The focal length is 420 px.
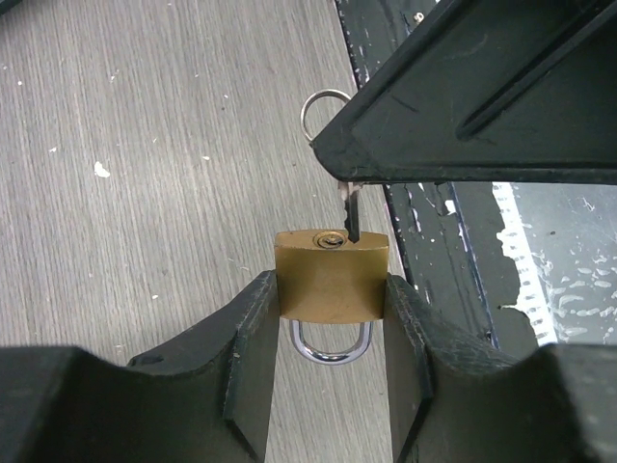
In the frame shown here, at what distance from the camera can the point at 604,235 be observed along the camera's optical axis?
38.8 cm

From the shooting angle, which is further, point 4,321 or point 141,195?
point 141,195

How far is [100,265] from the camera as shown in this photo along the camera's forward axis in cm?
24.7

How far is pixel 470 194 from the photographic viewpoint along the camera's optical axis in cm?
34.6

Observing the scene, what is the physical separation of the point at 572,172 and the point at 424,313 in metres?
0.047

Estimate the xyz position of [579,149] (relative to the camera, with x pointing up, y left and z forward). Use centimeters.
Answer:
(1.8, -6.0, 8.7)

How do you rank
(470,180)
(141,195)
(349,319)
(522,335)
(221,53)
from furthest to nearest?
(522,335)
(221,53)
(141,195)
(349,319)
(470,180)

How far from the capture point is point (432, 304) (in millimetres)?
311

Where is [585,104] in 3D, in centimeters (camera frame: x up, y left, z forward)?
(2.7, -5.9, 8.4)

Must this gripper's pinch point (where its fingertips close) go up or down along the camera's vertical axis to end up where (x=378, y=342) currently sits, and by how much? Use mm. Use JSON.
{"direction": "down", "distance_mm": 60}

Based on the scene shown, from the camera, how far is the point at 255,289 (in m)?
0.128

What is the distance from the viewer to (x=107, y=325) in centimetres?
24.1

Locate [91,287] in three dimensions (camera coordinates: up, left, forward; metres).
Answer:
(-0.032, 0.123, 0.243)

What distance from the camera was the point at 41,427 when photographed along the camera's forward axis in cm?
3.4

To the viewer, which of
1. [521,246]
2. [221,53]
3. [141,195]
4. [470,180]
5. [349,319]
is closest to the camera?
[470,180]

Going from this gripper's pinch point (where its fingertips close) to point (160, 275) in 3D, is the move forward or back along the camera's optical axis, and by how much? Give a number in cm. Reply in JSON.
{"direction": "forward", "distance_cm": 10.7}

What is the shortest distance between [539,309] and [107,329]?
32.5cm

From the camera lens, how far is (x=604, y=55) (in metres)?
0.079

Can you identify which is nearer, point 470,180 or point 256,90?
point 470,180

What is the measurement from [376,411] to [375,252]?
7.46 inches

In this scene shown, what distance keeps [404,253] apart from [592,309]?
0.199 metres

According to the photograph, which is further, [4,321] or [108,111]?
[108,111]

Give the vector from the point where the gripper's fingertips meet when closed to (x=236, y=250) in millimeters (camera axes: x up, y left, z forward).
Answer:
(6, 53, 125)

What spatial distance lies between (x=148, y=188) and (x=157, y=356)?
207 mm

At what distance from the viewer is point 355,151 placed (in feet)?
0.334

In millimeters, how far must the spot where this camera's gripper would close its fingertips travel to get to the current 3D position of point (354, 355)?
36

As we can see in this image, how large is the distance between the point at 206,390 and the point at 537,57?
8.9cm
